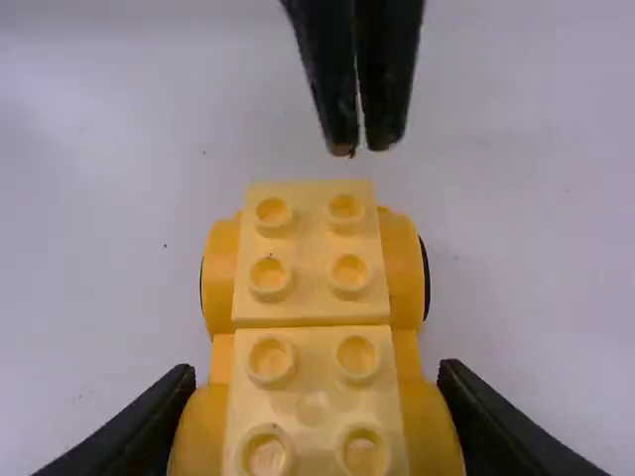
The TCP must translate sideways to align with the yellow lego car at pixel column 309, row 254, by 0.3 centimetres to the left.
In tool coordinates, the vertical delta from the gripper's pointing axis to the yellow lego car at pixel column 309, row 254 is 3.2 centimetres up.
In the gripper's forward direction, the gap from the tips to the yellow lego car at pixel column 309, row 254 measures 0.8 centimetres.
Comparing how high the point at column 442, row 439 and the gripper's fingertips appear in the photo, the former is lower.
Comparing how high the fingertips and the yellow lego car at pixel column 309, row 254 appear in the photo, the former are lower.
